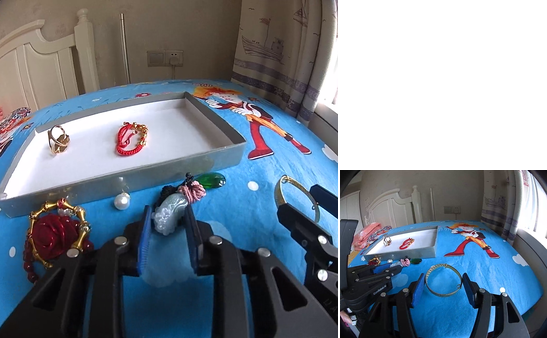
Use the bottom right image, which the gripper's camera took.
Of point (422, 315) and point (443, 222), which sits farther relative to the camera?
point (443, 222)

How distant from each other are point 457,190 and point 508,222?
646mm

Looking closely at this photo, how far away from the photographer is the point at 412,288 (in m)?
0.078

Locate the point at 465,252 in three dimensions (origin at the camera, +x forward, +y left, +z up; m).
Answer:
(0.211, -0.057, 0.009)

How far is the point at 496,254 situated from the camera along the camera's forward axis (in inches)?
7.51

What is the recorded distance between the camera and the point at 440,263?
0.182m

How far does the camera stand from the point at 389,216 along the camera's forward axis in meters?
0.875

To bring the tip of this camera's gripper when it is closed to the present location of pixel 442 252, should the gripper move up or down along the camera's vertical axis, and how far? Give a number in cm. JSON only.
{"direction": "up", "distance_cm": 4.4}

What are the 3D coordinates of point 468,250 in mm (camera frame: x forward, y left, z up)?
(216, -67, 14)

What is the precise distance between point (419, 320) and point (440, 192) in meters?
0.943

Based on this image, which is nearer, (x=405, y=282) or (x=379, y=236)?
(x=405, y=282)

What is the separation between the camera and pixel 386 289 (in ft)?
0.266

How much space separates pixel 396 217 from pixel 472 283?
1.182 m

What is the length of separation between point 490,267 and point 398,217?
1142mm

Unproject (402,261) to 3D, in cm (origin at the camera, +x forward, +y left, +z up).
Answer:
(17.2, 9.9, -1.3)

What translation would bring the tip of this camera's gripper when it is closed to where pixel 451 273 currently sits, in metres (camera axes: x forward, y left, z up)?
(0.027, -0.013, 0.001)

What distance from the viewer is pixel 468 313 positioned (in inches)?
3.51

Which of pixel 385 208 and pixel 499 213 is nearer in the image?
pixel 499 213

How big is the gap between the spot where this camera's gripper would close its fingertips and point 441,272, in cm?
3.0

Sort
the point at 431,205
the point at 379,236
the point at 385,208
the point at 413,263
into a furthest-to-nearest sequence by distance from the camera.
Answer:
1. the point at 385,208
2. the point at 431,205
3. the point at 379,236
4. the point at 413,263

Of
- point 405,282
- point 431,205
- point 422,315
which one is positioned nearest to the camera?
point 422,315

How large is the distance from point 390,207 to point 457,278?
1.243m

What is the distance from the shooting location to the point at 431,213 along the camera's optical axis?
0.809 meters

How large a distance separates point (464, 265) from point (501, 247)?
0.164m

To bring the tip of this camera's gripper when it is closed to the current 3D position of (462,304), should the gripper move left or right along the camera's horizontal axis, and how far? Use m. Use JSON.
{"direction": "right", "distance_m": 0.027}

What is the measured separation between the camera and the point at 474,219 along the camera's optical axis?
750mm

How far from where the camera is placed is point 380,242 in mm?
297
